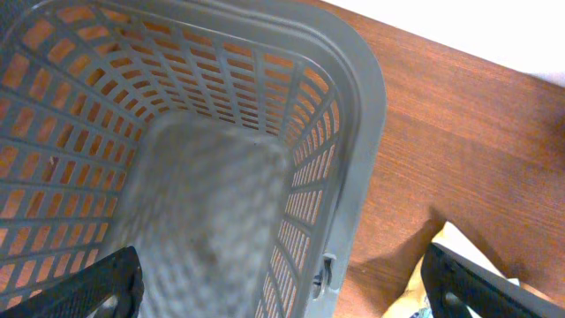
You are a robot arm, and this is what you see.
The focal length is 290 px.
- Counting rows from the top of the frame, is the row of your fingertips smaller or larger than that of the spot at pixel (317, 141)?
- Larger.
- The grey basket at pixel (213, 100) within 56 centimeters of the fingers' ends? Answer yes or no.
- Yes.
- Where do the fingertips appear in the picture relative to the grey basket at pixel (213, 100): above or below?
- Below.
